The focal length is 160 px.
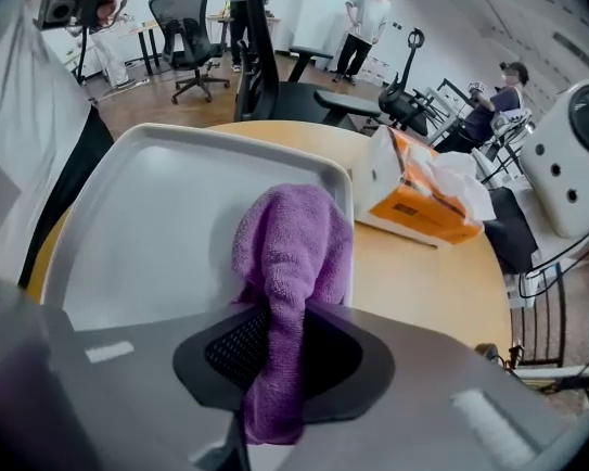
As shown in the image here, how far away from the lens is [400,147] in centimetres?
13.1

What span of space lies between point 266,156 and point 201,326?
155 millimetres

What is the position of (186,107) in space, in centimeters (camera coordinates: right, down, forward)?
(-105.9, -122.5, 113.2)

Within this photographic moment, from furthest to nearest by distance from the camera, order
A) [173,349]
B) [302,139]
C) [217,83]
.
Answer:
1. [217,83]
2. [302,139]
3. [173,349]

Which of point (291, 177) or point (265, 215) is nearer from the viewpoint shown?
point (265, 215)

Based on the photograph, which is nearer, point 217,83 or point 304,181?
point 304,181

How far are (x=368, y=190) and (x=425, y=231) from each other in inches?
3.55

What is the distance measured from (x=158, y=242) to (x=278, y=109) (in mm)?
695

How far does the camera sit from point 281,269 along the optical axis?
101mm

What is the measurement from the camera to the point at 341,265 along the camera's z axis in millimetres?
119

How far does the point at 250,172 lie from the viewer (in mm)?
154

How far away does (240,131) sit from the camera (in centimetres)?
19.3

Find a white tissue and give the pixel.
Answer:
[455, 178]

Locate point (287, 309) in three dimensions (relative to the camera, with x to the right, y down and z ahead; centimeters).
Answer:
(-0.4, 4.5, 9.6)

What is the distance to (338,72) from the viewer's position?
6.835 ft

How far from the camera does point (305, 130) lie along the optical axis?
0.221 m

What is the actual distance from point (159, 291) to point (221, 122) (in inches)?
61.19

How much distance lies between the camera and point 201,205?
13.3 centimetres
